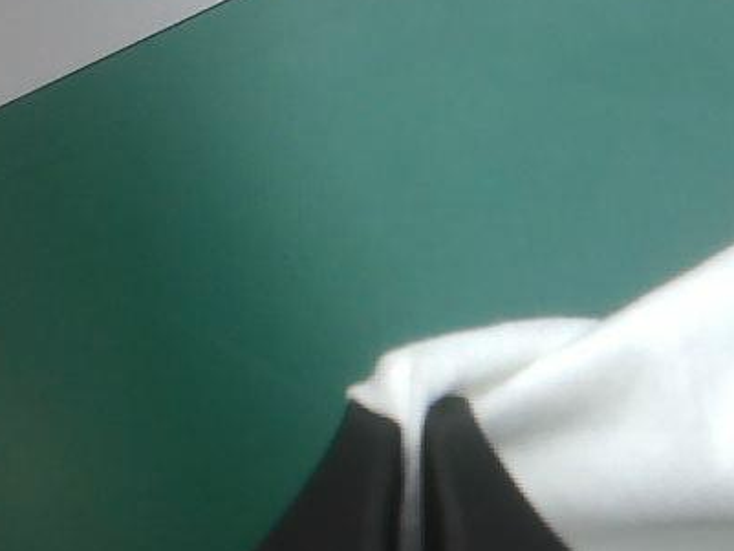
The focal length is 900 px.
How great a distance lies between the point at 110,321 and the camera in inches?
21.70

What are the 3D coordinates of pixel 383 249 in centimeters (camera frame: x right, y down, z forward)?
(1.0, -1.5, 53.4)

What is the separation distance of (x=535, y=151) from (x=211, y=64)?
0.771 ft

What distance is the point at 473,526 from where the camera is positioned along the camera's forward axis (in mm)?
85

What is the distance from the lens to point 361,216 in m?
0.547

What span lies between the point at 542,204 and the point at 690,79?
12.3cm

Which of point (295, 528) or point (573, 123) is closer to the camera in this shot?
point (295, 528)

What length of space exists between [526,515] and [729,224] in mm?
451

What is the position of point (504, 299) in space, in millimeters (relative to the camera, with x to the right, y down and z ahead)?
(77, 13, 505)

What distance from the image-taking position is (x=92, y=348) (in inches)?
21.49

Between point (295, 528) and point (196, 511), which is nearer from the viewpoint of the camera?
point (295, 528)

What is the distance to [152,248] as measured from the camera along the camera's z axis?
0.568 m

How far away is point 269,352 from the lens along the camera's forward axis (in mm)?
521

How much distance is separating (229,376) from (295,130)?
166 mm

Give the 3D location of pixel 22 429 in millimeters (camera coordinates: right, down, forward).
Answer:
(-194, 87, 533)

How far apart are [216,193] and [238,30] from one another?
132 millimetres

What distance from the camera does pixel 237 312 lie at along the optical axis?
53.6 cm

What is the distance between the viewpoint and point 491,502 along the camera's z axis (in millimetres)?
90

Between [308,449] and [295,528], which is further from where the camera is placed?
[308,449]

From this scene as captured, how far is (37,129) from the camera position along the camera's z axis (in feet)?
2.059

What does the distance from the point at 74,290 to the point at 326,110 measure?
19.2cm
